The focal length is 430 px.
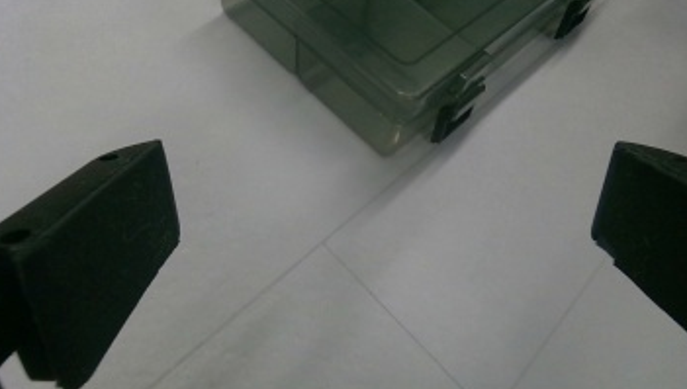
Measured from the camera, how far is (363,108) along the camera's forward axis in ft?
0.608

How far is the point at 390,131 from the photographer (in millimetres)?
180

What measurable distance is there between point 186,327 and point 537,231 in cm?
15.4

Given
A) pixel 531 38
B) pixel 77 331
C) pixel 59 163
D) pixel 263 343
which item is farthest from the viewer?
pixel 531 38

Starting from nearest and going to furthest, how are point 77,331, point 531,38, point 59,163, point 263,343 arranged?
point 77,331, point 263,343, point 59,163, point 531,38

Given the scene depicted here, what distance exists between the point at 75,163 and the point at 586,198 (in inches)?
9.20

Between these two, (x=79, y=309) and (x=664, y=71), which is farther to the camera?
(x=664, y=71)

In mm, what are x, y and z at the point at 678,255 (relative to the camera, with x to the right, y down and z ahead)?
(58, 10, 71)

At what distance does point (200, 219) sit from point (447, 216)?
0.107m

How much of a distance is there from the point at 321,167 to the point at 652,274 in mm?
139

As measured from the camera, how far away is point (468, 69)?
0.174 meters

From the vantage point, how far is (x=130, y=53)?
0.212 m

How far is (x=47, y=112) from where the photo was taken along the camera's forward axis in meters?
0.191

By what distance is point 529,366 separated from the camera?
164 mm

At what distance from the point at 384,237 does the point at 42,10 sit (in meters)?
0.208

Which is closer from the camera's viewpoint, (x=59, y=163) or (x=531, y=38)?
(x=59, y=163)

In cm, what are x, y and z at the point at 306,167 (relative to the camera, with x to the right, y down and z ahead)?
(-1.7, -1.2, 19.4)

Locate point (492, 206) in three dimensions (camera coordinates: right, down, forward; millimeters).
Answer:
(69, 5, 195)

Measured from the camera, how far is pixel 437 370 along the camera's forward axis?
0.160 m

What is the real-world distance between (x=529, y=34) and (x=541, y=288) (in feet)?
0.428

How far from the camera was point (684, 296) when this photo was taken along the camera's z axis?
0.230 ft

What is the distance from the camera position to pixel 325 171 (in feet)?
0.637

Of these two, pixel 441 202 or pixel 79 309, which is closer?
pixel 79 309
